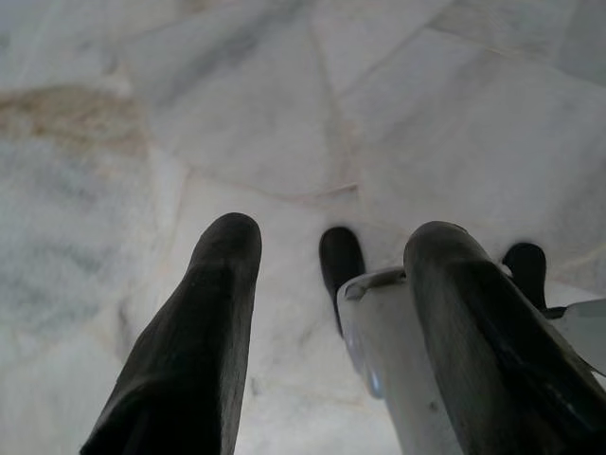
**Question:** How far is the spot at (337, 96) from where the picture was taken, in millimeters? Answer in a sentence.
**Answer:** The distance from the camera to the spot at (337, 96) is 642 millimeters.

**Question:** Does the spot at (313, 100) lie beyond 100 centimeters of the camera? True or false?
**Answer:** false

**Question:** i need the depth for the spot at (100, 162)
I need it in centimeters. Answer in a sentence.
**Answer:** The spot at (100, 162) sits 65.5 centimeters from the camera.

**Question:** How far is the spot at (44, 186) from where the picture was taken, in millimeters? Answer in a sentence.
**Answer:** The spot at (44, 186) is at a depth of 660 millimeters.

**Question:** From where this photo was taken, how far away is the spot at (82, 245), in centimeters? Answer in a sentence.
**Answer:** Looking through the camera, the spot at (82, 245) is about 66.5 centimeters away.

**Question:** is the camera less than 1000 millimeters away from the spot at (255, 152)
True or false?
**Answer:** true

